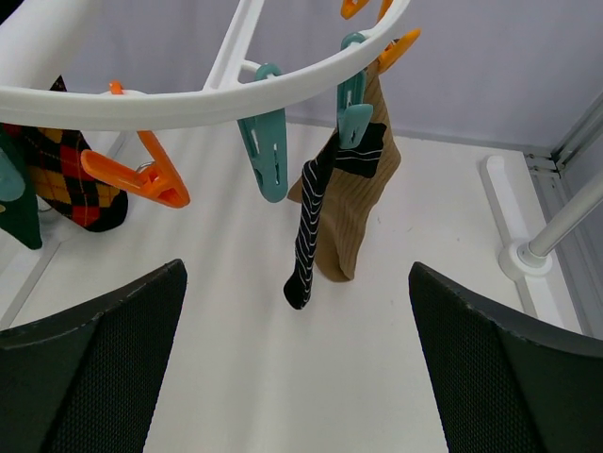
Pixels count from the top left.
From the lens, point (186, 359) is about 40 centimetres away.
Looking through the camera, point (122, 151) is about 56 centimetres away.
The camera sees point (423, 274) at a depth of 13 centimetres.
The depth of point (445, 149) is 61 centimetres.
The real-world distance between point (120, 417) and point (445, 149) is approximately 61 centimetres.
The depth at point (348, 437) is 36 centimetres.
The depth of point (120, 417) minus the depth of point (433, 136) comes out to -54 centimetres.
